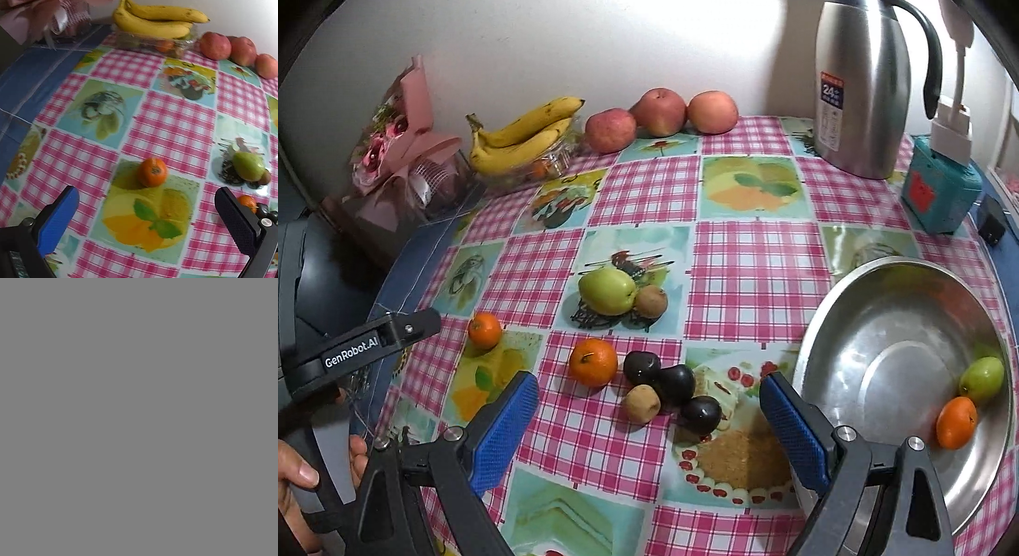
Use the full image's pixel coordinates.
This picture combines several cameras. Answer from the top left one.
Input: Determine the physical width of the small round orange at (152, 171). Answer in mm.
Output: Roughly 37 mm
